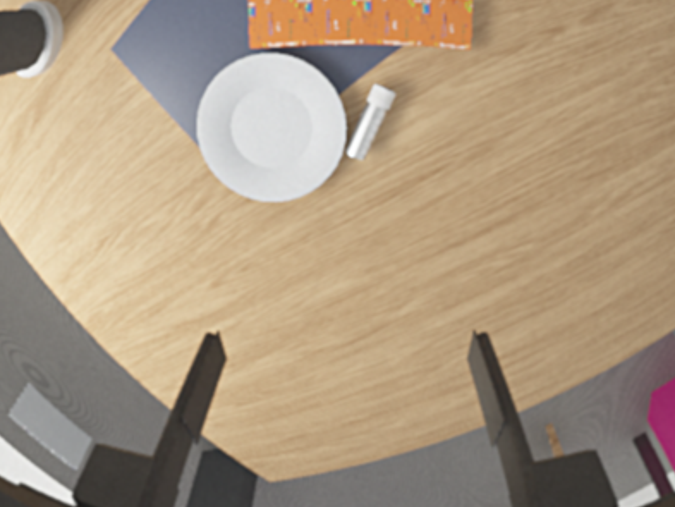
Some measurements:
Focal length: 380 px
Between the point at 665,365 and the battery @ 370,122, which is nearer the lens? -> the battery @ 370,122
what depth is the plate @ 272,128 at
I need it in mm. -> approx. 348 mm
I want to know how far the point at 540,102 is from the camera. I need it in mm. -> approx. 321 mm
How far is the point at 540,102 to the point at 636,35? I need it in mm. -> approx. 152 mm
Under 600 mm from the camera, the point at 464,162? -> yes
Tell me the distance from the camera to the point at 638,59. I need it in mm. -> approx. 280 mm
